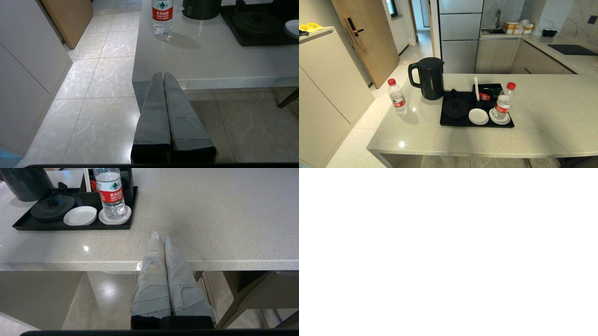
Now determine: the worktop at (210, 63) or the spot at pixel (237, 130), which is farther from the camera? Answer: The spot at pixel (237, 130)
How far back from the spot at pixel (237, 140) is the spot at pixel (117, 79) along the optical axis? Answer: 507 mm
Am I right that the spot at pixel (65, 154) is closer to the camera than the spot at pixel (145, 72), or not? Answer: No
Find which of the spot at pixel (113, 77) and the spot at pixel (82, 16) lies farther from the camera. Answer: The spot at pixel (82, 16)
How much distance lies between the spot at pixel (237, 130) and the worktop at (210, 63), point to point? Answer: 961 mm
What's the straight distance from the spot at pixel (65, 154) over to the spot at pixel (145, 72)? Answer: 1093 mm
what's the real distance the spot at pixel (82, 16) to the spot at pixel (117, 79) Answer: 1411 mm
